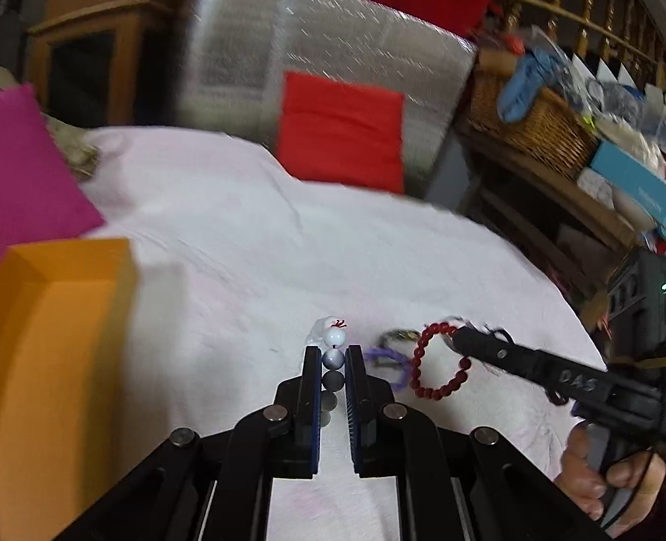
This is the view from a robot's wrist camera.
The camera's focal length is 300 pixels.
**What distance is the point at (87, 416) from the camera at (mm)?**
131 millimetres

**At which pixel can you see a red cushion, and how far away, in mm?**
(343, 131), 820 millimetres

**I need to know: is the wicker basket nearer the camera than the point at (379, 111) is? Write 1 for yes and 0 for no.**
1

